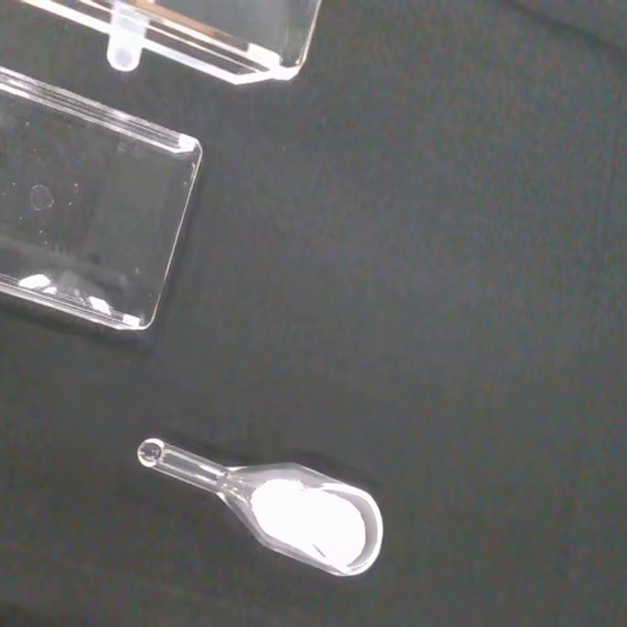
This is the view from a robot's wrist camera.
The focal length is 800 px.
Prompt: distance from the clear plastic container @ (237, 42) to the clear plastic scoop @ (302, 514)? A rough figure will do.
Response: 21 centimetres

